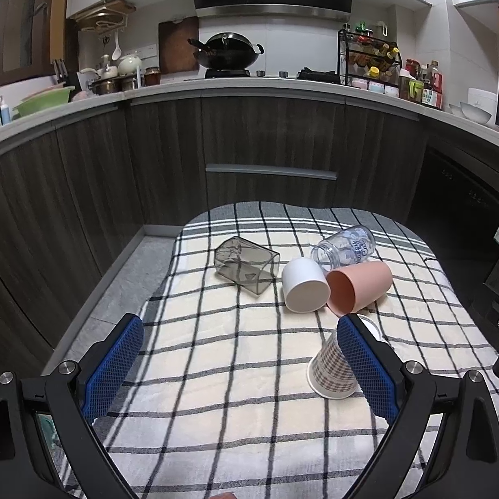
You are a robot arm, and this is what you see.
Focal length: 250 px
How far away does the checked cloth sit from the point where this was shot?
roughly 30.1 centimeters

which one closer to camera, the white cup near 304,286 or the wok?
the white cup

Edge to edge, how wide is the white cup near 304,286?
roughly 6.3 centimeters

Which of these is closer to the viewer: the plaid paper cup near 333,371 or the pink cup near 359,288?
the plaid paper cup

